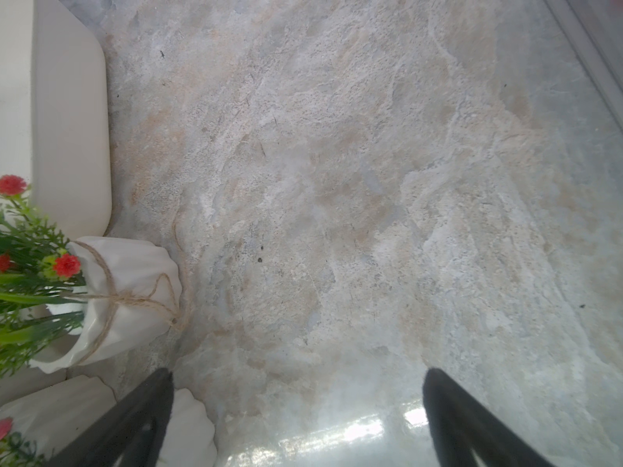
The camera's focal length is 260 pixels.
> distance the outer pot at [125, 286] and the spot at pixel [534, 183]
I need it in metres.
About 0.326 metres
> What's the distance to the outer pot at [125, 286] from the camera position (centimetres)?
About 19.9 centimetres
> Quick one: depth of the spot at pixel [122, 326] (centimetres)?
About 19.8 centimetres
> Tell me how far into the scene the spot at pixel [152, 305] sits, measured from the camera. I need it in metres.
About 0.211 metres
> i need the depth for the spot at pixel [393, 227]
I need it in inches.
About 9.0 inches
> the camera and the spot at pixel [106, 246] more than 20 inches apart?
No
